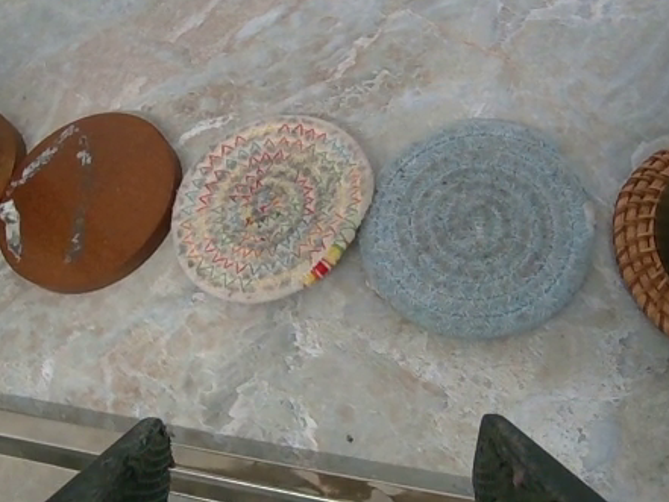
When the grey-blue woven coaster at (477, 232) is moved to the multicoloured woven coaster at (267, 213), does it go right or left in the photo?
Left

Would the fingers be to the right of the brown wooden coaster at (85, 208) in this picture? True or false?
True

Would the gripper's fingertips be short of the multicoloured woven coaster at (267, 213) after a 0.4 m push forward? True or false?
False

